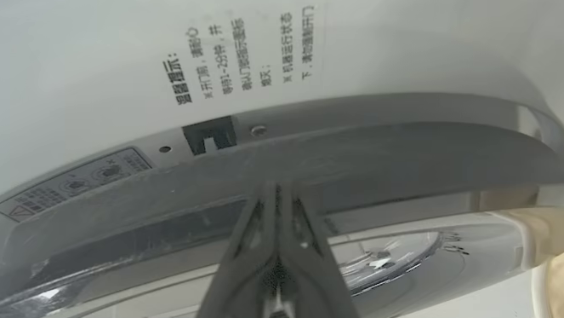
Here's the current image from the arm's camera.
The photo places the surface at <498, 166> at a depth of 14.8 centimeters.
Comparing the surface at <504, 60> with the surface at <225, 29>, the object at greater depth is the surface at <504, 60>.
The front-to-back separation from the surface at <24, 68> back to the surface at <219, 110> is 3.3 centimeters.
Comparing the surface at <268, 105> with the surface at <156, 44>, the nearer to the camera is the surface at <156, 44>.
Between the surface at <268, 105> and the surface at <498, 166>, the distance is 8.5 centimeters.
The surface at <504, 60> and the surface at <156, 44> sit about 12.8 centimeters from each other.
